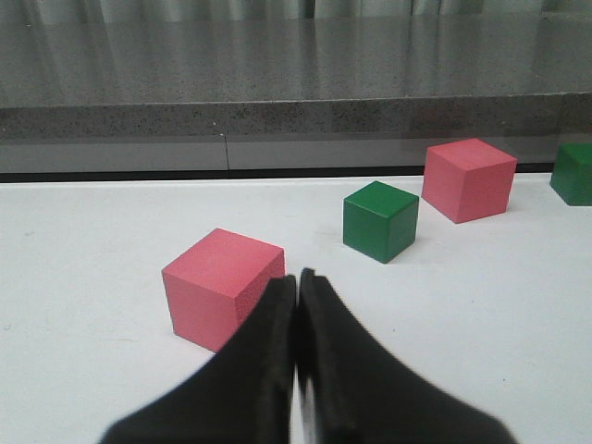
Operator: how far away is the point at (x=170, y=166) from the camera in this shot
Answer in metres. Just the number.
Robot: 0.559
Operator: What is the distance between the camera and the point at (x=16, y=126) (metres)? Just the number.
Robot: 0.528
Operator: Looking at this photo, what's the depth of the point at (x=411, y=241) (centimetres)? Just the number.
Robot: 42.3
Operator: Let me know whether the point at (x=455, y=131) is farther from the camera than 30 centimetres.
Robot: yep
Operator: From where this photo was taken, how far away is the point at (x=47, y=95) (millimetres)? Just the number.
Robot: 552
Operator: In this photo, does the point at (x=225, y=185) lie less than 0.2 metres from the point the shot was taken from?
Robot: nope
